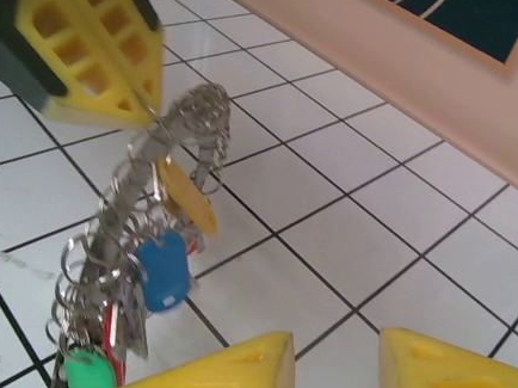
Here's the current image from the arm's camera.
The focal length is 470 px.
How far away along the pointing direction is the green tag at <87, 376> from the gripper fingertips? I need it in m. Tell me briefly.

0.070 m ahead.

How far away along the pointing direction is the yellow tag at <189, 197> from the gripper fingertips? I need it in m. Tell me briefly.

0.113 m ahead.

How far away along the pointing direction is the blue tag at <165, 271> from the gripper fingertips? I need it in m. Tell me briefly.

0.101 m ahead.

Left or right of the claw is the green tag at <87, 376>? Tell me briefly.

Looks like left.

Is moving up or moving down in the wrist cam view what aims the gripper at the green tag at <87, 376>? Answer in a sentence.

It's down.

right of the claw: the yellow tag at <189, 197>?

No.

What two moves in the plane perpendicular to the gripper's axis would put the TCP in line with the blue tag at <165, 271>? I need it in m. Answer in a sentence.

To center the blue tag at <165, 271> on the tool axis, the gripper moves 0.075 m left and 0.057 m down.

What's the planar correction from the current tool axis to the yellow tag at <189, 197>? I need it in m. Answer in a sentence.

The gripper should go 0.063 m left and 0.026 m down.

